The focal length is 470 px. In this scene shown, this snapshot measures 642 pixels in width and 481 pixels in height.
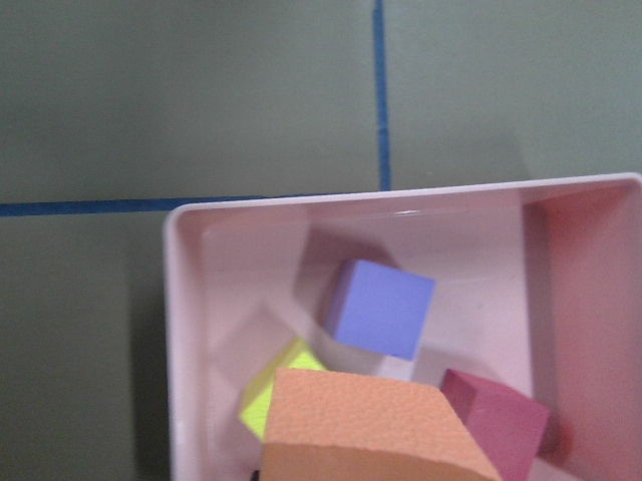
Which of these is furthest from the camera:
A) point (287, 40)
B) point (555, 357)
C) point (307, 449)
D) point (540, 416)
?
point (555, 357)

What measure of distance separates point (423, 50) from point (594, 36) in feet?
0.551

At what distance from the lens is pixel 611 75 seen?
0.434 m

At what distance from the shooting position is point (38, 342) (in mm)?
360

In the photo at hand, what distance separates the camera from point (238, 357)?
1.244 ft

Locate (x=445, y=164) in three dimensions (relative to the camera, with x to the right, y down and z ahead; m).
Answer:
(0.109, -0.069, 0.410)

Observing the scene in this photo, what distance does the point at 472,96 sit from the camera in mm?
415

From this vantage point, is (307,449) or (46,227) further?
(46,227)

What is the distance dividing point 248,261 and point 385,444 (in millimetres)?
273

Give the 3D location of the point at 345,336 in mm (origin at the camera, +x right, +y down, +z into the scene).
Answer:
(17, 66, 333)

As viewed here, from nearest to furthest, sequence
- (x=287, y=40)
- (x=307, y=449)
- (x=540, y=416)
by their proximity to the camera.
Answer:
(x=307, y=449), (x=540, y=416), (x=287, y=40)

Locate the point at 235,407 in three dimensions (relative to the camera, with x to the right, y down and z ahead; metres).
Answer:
(-0.070, 0.133, 0.378)

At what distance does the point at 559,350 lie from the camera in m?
0.417

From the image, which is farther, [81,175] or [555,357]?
[555,357]

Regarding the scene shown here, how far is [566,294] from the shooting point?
406 mm

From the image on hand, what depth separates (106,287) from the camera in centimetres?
36.8

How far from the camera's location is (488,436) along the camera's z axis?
35.0 centimetres

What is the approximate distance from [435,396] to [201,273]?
0.251 meters

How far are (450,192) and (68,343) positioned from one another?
30.8 cm

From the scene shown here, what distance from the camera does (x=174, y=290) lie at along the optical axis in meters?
0.281

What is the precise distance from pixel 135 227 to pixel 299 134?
0.153 metres

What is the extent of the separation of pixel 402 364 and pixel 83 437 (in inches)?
10.31

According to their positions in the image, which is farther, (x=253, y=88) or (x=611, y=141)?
(x=611, y=141)
